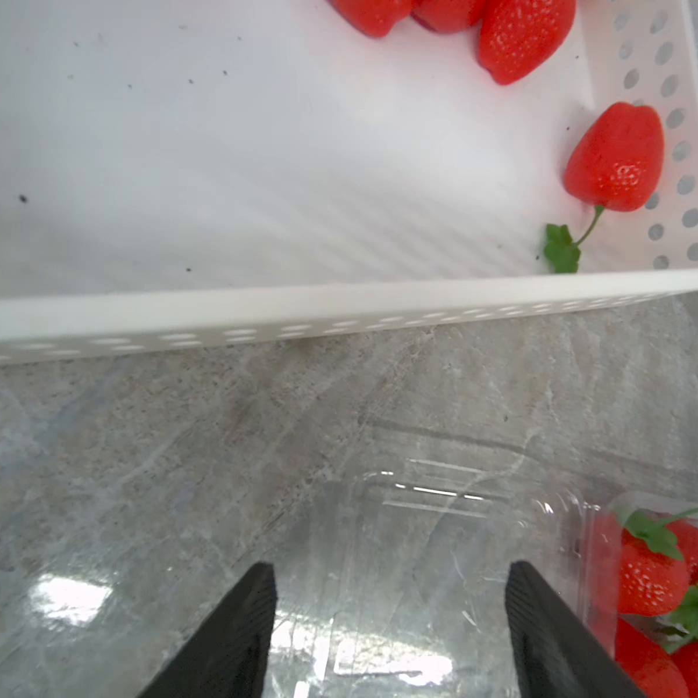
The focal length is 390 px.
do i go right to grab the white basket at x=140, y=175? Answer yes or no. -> no
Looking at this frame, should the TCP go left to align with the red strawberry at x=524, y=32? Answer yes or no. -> no
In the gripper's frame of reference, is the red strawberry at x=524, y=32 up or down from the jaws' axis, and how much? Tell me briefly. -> Move the gripper 0.129 m up.
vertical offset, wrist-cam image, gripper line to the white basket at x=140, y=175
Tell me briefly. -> You need 0.079 m up.
